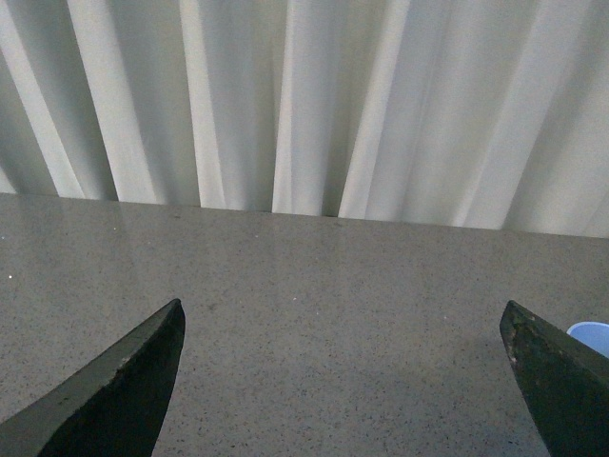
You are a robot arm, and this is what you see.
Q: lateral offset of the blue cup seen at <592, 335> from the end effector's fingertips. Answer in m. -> 0.242 meters to the right or so.
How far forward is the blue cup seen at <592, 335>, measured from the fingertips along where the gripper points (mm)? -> 161 millimeters from the fingertips.
